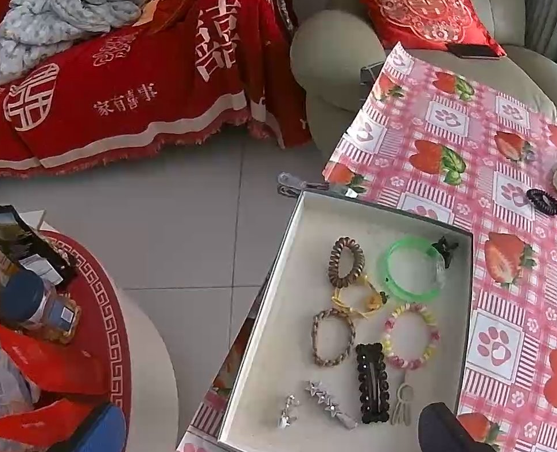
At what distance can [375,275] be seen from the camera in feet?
1.246

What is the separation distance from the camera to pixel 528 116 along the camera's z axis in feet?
1.859

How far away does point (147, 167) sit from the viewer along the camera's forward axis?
1.253 m

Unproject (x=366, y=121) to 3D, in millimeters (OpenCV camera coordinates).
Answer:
(135, -167, 527)

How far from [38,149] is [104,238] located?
46.9 cm

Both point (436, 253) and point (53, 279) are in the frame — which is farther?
point (53, 279)

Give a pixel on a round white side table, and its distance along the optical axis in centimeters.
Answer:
[107,380], 51.6 centimeters

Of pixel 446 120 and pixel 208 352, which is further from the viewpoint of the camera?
pixel 208 352

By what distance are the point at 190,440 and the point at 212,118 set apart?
987mm

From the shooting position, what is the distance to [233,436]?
292 mm

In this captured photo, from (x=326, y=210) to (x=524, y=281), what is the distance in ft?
0.894

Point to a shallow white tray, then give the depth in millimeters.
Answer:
(267, 358), 335 millimeters

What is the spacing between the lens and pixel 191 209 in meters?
1.134

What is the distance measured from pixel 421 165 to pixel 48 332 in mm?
663

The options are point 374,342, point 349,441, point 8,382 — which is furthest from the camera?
point 8,382

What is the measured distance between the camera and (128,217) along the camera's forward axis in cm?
114.0

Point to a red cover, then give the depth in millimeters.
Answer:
[107, 61], 960 millimeters

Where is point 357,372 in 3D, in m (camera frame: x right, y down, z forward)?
(0.079, 0.141, 0.321)

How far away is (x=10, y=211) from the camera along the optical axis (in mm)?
438

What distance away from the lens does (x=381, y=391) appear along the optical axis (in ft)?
0.990
